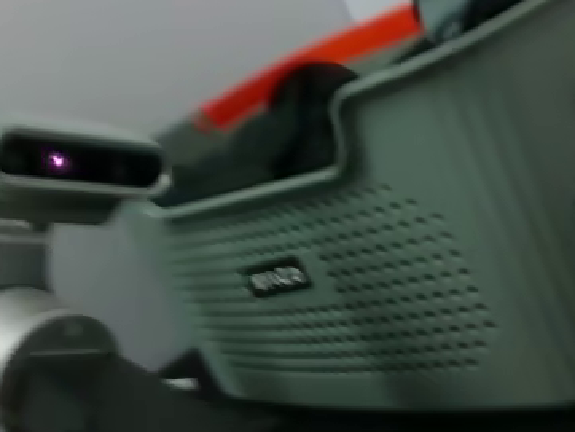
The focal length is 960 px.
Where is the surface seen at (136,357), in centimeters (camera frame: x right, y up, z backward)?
(-13.3, -12.4, -84.4)

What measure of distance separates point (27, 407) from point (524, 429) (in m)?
0.24

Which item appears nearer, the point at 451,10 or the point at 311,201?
the point at 311,201

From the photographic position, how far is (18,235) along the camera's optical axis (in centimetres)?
42.3

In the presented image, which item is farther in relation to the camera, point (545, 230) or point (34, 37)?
point (34, 37)

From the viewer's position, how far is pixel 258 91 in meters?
0.79

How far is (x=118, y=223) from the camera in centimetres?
83.5

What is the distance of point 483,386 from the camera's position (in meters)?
0.50

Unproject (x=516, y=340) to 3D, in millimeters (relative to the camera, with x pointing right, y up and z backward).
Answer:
(111, -60, -469)

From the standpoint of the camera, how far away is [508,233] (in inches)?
17.52

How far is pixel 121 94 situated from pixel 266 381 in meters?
0.32

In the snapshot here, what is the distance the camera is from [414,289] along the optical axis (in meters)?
0.49

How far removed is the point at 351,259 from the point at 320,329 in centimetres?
6.7

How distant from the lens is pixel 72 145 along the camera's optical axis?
15.88 inches

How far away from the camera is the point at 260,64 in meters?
0.89

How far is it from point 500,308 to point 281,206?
13.0 cm

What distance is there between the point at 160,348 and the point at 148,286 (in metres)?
0.06

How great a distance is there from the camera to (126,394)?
0.37m

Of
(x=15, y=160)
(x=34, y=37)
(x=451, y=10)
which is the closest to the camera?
(x=15, y=160)

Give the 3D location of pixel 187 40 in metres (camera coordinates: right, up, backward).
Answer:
(-0.089, 0.156, -0.860)

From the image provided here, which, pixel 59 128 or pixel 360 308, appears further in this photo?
pixel 360 308

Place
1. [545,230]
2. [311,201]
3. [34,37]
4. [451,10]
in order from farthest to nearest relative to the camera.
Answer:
1. [34,37]
2. [451,10]
3. [311,201]
4. [545,230]

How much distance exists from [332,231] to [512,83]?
0.13m
